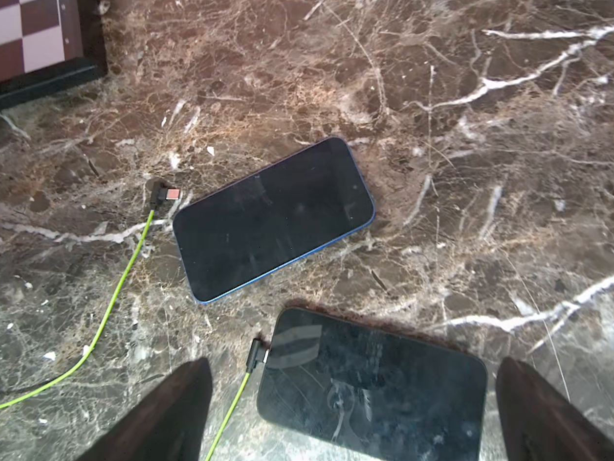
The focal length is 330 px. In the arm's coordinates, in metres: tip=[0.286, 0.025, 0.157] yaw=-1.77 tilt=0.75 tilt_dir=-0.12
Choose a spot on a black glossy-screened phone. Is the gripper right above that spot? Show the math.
Black glossy-screened phone: at (378, 393)
Spot straight below the gripper: (365, 328)
Offset right in the picture ~ 0.009 m
Offset up in the picture ~ -0.038 m
Picture right, in the arm's axes = (cos(yaw), sin(yaw)) = (cos(-1.77), sin(-1.77)) = (-0.198, -0.980)
Picture up, in the arm's axes = (-sin(yaw), cos(yaw)) = (0.980, -0.198)
Move = offset right * picture right + offset up * picture up = 0.009 * (-0.198, -0.980) + (-0.038) * (0.980, -0.198) = (-0.039, -0.001) m
Goal = tip + move = (0.286, 0.025) + (-0.039, -0.001) = (0.247, 0.024) m
Distance to move = sqrt((-0.039)**2 + (-0.001)**2) = 0.039 m
Lined up (within 0.02 m)? 0.039 >= 0.02, so no
